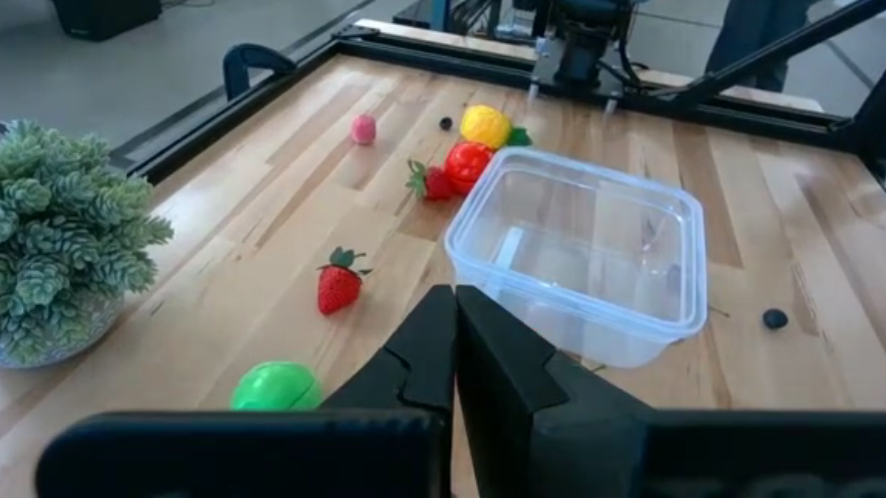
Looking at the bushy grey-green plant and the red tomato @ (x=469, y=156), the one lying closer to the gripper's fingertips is the bushy grey-green plant.
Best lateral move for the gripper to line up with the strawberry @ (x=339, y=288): left.
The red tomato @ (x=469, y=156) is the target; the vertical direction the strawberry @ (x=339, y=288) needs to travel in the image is up.
